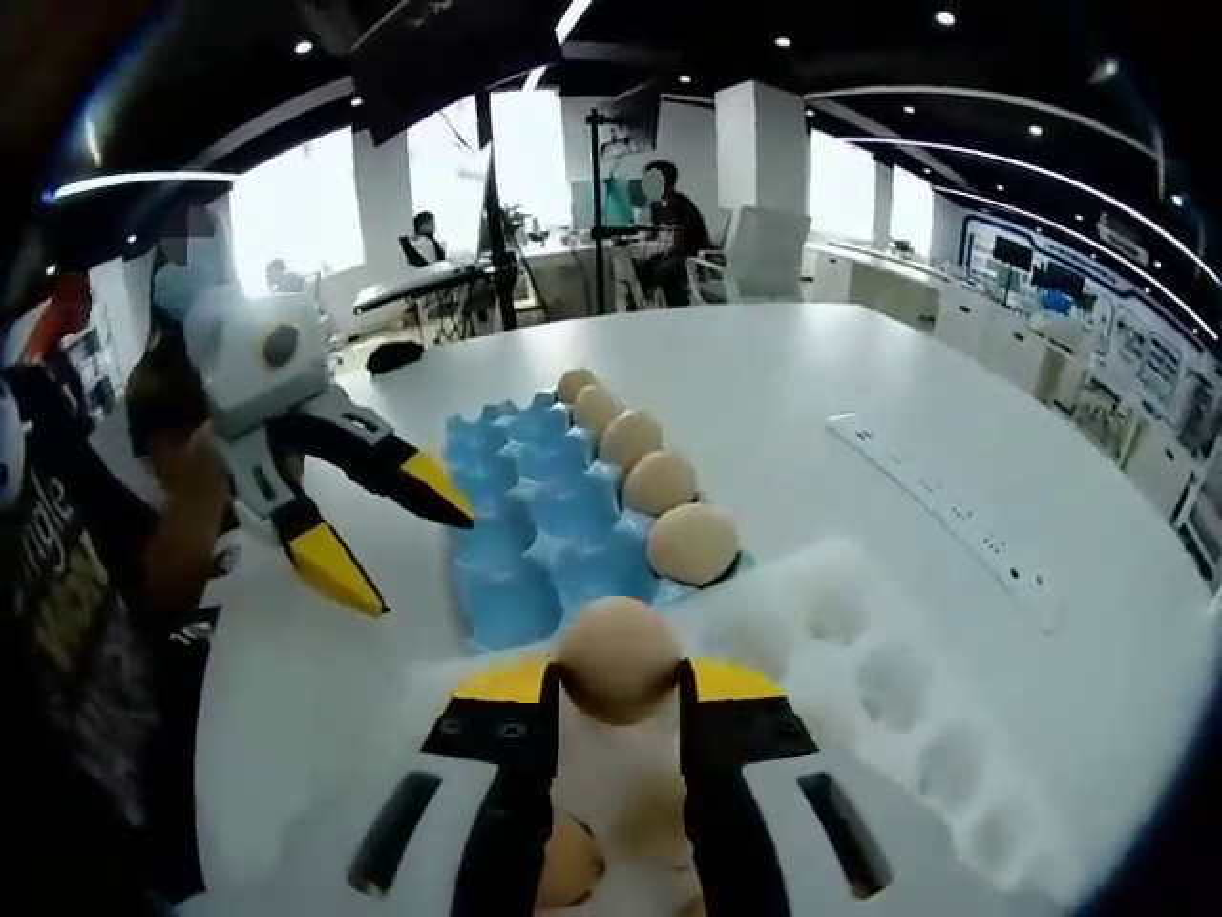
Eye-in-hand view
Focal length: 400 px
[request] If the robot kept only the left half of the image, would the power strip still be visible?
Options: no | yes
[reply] no
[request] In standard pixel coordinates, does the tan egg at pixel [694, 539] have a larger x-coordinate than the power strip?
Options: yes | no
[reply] no
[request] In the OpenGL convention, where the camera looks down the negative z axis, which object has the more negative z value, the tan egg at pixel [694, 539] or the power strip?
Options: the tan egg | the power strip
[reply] the power strip
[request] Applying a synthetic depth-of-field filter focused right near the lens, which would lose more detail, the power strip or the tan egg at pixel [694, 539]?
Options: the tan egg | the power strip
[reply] the power strip
